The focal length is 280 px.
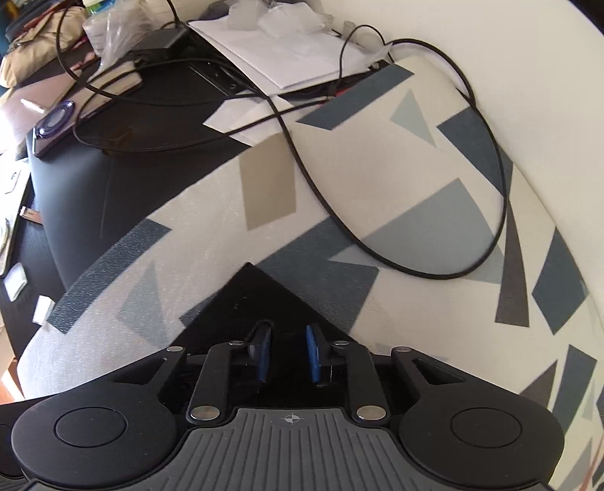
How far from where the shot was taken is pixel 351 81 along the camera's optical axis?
10.70 inches

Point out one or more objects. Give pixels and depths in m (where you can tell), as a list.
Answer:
- garment (257, 298): 0.195 m
- black cable (416, 273)

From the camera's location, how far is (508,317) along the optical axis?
0.198 m

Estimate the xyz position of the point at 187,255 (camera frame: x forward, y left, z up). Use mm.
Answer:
(201, 75, 5)

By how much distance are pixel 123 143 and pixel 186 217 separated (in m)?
0.122

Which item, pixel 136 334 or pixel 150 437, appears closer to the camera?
pixel 150 437

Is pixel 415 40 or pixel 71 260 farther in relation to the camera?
pixel 415 40

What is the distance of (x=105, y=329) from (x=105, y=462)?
0.184 m

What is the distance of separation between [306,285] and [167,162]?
6.32 inches

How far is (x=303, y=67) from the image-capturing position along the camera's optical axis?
0.260 metres

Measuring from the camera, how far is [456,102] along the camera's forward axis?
0.242m

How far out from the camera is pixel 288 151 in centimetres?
22.9

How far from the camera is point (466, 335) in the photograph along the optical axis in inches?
7.62

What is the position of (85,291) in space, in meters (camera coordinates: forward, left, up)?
(0.190, 0.167, -0.023)

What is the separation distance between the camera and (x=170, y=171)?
22.1 centimetres

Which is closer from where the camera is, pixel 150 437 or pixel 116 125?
pixel 150 437

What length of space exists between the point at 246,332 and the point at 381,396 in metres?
0.136

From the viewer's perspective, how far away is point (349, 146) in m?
0.232
